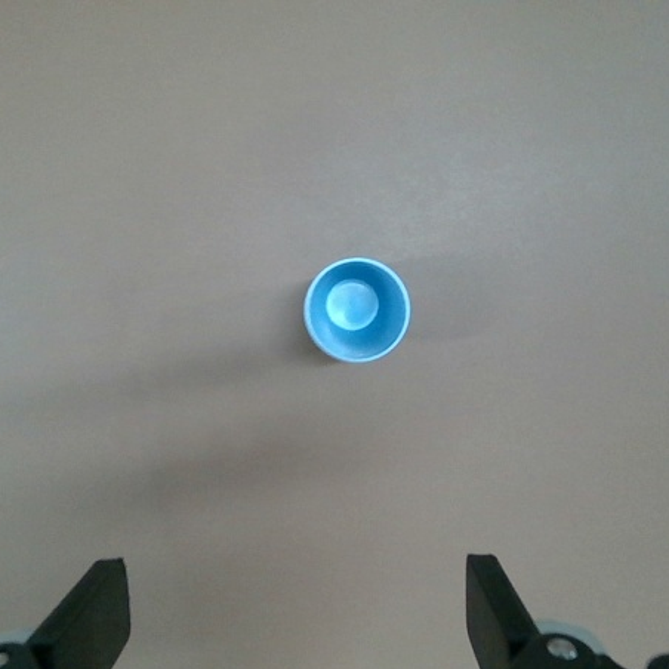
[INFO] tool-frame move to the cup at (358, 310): Right 36 millimeters, up 60 millimeters and forward 377 millimeters.
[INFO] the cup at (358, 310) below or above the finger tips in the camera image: Above.
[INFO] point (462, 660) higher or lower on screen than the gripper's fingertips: Lower.
